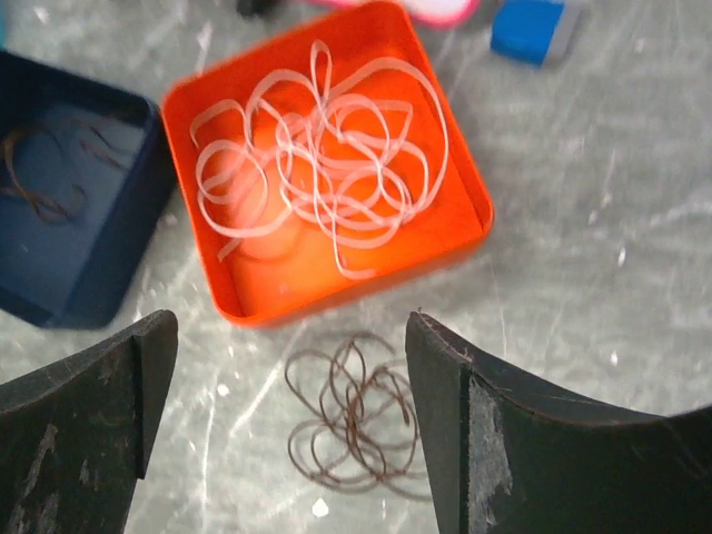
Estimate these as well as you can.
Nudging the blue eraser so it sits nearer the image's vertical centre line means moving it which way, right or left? Left
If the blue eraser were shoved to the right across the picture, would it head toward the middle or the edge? The edge
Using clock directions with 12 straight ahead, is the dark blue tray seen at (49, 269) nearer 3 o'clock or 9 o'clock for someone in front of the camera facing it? 3 o'clock
